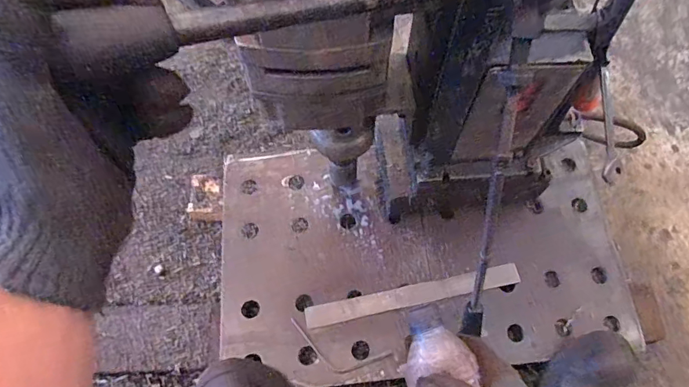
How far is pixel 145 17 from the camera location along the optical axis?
0.772ft

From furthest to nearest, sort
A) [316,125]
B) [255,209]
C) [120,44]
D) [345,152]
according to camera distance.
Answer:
[255,209] → [345,152] → [316,125] → [120,44]

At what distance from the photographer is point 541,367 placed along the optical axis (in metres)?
0.59

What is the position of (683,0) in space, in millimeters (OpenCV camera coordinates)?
(821, -465, 1025)

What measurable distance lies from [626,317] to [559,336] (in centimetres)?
10.8

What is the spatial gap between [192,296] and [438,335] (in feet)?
1.64

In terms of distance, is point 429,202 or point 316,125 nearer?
point 316,125

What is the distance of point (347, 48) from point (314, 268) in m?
0.38

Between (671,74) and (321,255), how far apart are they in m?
0.87

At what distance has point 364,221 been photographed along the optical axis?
27.38 inches

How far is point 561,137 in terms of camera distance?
620 mm

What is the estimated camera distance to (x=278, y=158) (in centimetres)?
75.2

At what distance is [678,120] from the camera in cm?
87.6

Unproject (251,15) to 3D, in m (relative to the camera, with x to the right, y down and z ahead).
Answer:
(-0.046, -0.091, 0.243)

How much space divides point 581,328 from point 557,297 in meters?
0.06

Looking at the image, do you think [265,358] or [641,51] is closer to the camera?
[265,358]

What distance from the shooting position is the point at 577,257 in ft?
2.17

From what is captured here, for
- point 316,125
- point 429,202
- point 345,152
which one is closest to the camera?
point 316,125

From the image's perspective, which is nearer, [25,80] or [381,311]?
[25,80]

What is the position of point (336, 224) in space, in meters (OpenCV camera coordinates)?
(-0.010, 0.050, 0.697)

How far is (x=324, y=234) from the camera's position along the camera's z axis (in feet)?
2.27

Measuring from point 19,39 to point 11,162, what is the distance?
49mm

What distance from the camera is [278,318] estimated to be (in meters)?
0.64
